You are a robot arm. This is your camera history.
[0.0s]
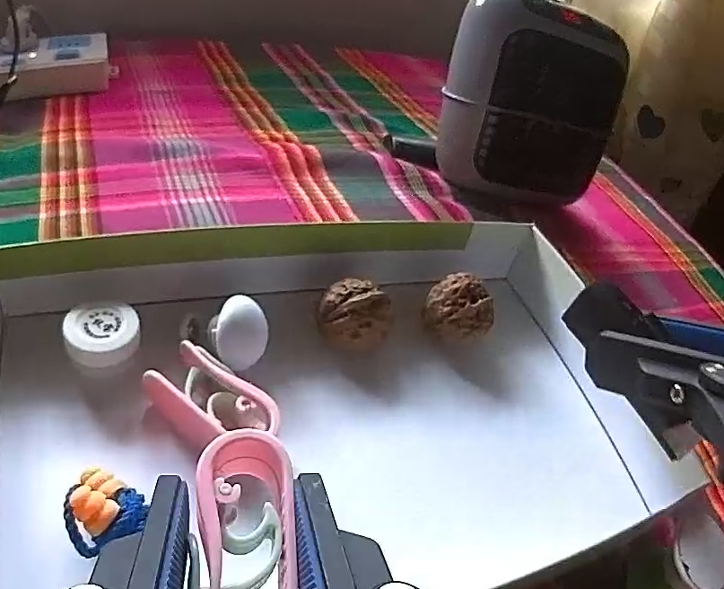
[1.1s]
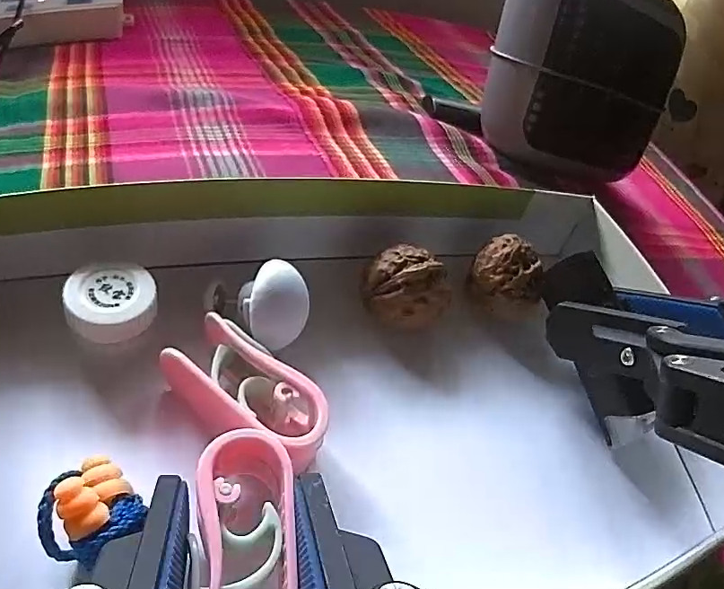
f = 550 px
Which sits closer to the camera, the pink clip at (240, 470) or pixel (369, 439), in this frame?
The pink clip at (240, 470)
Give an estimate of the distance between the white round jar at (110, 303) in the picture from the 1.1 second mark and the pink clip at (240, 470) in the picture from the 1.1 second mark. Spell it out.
Six centimetres
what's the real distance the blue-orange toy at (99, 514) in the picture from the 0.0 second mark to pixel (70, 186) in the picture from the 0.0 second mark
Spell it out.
Nineteen centimetres
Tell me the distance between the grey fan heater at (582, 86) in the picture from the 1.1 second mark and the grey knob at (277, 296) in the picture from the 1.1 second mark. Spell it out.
Twenty-two centimetres
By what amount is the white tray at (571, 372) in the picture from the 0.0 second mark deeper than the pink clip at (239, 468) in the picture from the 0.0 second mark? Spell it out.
Thirteen centimetres
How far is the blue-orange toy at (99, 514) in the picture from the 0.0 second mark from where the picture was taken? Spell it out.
Twelve centimetres
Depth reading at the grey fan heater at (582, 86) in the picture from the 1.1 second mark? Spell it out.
Twenty-seven centimetres
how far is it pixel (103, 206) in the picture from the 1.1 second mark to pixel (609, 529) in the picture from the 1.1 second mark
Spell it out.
Nineteen centimetres
